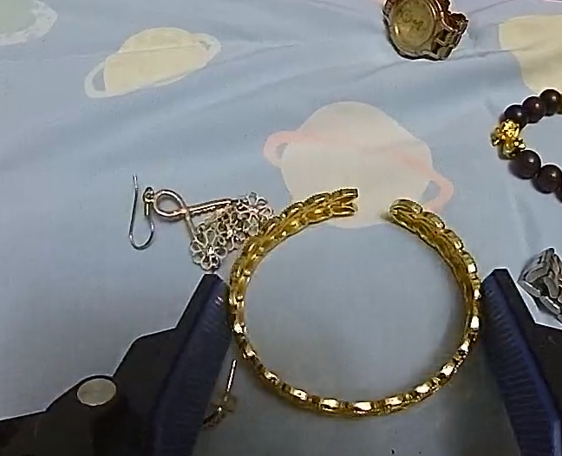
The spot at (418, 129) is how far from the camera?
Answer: 15.3 cm
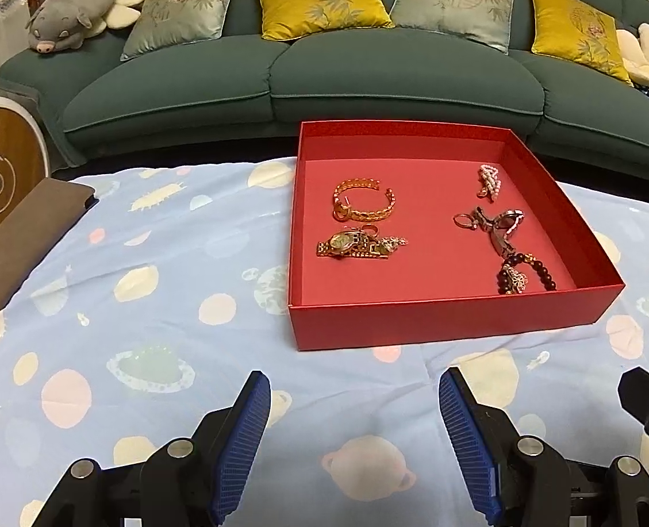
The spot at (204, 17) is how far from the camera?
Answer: 94.6 cm
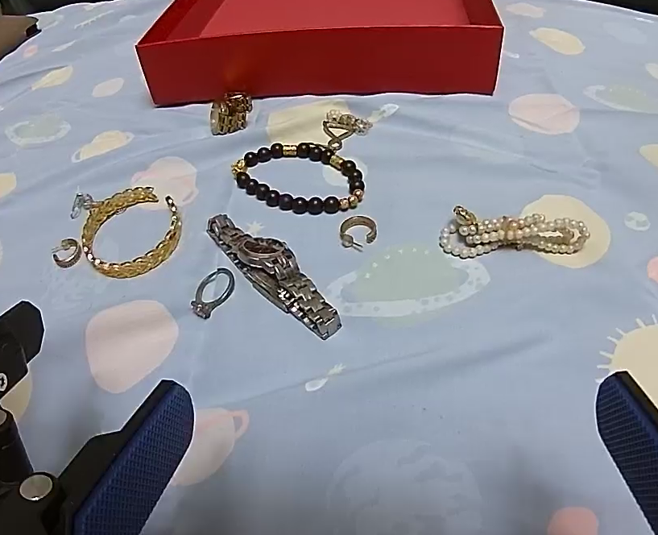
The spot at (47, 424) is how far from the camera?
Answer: 18.8 cm
